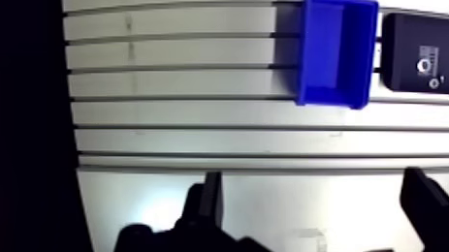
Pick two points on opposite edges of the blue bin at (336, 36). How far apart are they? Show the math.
Actual size ~ 10.9 cm
Edge pixels: (298, 48), (374, 55)
Size in pixels = sqrt((374 - 298)**2 + (55 - 48)**2) = 76 px
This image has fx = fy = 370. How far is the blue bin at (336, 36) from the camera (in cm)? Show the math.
Distance from the camera = focal length * actual size / size in pixels = 370 * 10.9 / 76 = 53.1 cm
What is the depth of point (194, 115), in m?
0.607
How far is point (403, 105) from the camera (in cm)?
59.3
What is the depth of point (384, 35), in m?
0.555
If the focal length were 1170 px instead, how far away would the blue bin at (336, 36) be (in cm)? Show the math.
Distance from the camera = focal length * actual size / size in pixels = 1170 * 10.9 / 76 = 167.8 cm
